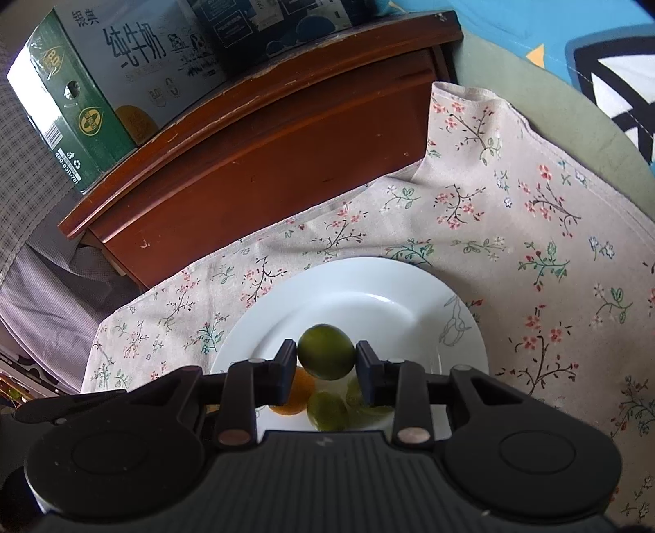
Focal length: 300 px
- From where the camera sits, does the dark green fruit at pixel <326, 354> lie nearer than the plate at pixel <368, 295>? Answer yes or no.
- yes
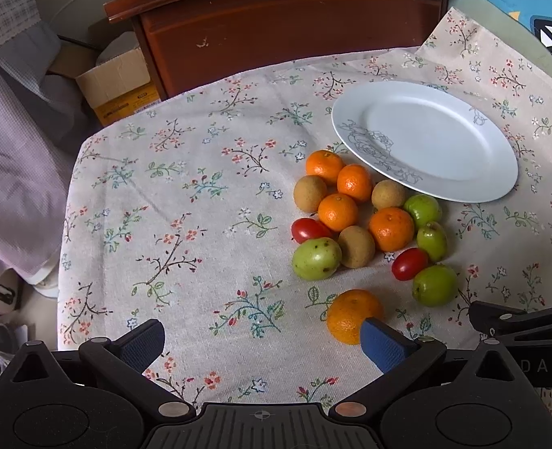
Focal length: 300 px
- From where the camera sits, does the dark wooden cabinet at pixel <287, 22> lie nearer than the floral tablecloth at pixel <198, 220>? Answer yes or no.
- no
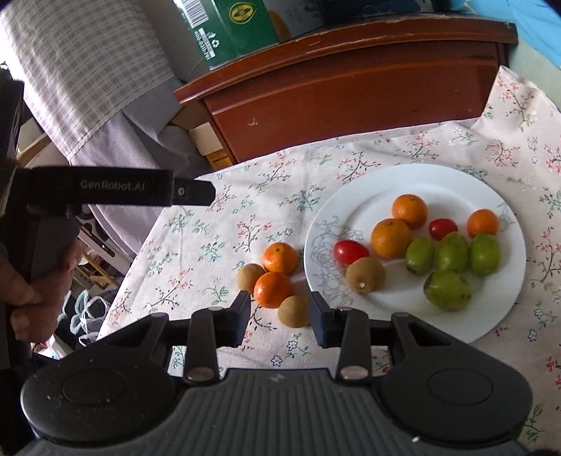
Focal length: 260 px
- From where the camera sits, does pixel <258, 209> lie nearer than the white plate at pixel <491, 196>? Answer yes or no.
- no
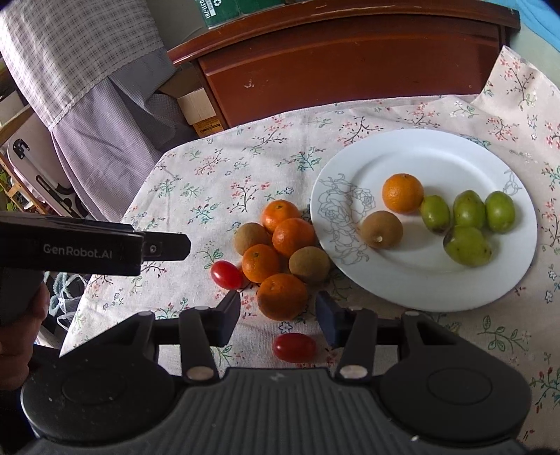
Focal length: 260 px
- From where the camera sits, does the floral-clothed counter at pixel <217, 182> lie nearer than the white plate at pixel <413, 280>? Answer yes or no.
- no
